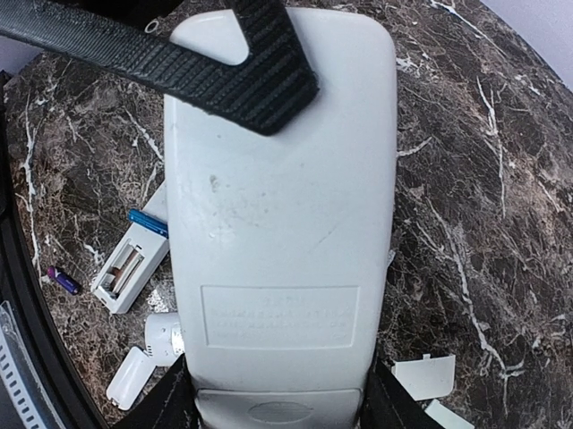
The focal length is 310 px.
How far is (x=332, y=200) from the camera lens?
0.218ft

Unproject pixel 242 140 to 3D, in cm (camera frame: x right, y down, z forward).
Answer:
(-0.8, -1.6, 6.4)

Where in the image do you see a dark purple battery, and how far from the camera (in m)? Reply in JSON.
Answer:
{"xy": [63, 281], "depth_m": 0.241}

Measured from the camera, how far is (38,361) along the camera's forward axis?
0.227m

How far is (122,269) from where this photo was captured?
23.1 centimetres

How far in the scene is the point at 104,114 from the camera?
295 millimetres

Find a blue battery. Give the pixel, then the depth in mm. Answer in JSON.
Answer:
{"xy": [148, 222], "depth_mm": 229}

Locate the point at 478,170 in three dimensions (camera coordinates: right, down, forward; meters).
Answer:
(0.196, -0.044, 0.254)

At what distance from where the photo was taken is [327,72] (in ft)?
0.198

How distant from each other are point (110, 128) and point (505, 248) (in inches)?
16.49

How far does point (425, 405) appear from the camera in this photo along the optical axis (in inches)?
8.04

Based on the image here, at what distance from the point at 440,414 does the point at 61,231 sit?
40.0 cm

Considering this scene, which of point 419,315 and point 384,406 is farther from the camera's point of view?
point 419,315

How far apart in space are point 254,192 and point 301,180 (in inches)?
0.41

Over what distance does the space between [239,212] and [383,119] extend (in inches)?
1.50

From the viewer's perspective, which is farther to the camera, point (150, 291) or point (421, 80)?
point (421, 80)

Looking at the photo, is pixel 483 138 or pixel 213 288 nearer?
pixel 213 288

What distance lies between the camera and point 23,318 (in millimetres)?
240

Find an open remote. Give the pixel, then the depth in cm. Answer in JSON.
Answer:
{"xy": [126, 269], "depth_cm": 23.0}

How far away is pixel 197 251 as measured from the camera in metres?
0.069
